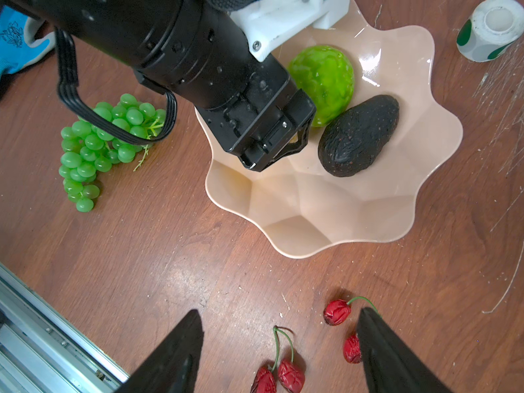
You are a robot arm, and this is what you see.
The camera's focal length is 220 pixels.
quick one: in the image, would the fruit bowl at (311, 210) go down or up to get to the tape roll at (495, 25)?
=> up
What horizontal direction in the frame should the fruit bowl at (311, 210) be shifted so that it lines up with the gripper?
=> left
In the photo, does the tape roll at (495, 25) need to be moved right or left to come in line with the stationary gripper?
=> left
